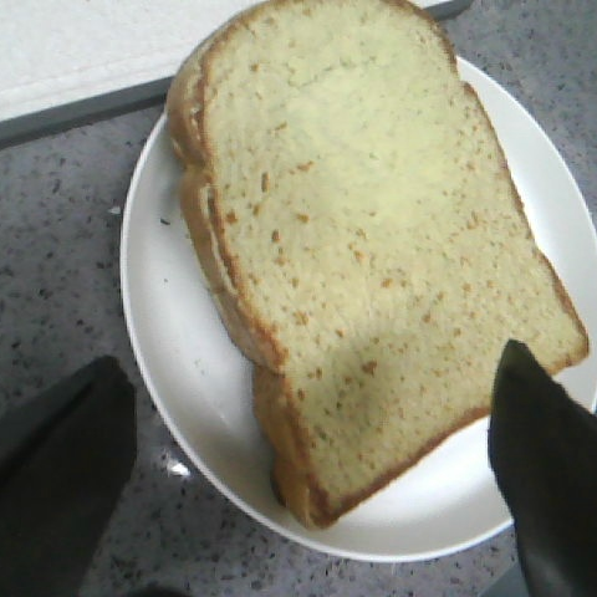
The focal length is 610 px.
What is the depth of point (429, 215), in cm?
19.1
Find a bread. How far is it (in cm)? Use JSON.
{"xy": [355, 238], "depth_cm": 18.0}
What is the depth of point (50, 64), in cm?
19.5
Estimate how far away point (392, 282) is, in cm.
18.3
